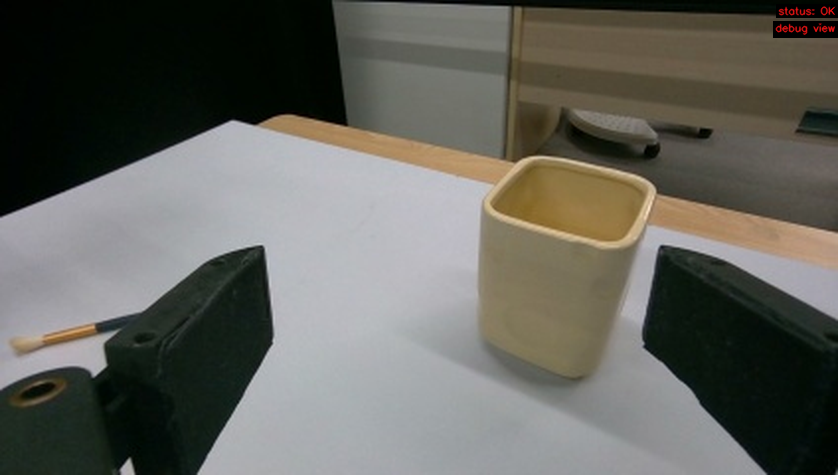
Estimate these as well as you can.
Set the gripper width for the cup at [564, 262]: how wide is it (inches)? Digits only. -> 3.1
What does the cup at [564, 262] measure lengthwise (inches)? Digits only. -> 5.0
